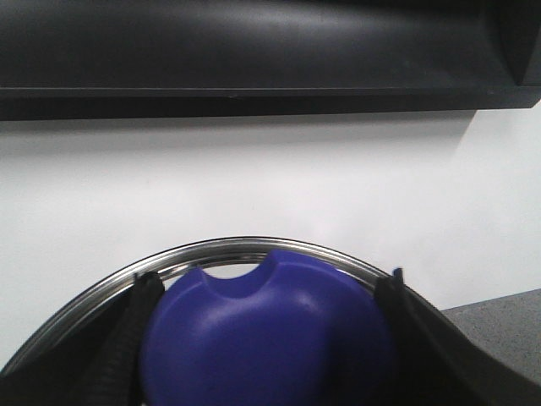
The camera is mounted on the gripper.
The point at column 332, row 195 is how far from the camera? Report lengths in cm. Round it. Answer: 46 centimeters or so.
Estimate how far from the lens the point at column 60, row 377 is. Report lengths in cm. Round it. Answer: Close to 6 centimeters.
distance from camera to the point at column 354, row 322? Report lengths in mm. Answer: It's 95 millimeters away.
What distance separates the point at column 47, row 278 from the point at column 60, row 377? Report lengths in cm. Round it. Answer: Looks like 36 centimeters.
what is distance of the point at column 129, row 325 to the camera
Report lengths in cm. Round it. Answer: Close to 8 centimeters.
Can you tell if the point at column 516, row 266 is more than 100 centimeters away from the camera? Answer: No.
